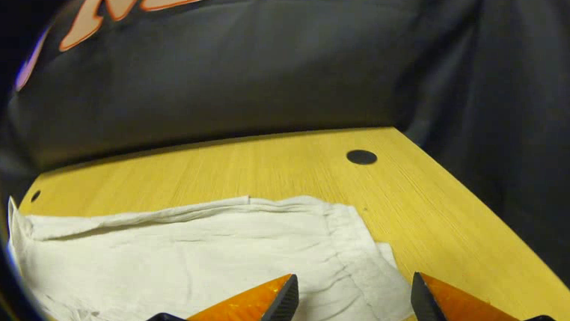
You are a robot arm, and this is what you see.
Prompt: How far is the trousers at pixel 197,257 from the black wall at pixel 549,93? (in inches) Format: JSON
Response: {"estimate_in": 31.3}

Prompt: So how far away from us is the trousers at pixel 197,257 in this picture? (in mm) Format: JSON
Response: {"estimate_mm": 203}

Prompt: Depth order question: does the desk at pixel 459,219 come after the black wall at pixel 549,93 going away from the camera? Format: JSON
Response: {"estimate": false}

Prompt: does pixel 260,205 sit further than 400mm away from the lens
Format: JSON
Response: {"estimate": false}

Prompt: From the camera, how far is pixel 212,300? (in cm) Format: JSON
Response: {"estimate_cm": 15.8}

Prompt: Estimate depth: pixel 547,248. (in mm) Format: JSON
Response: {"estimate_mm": 274}

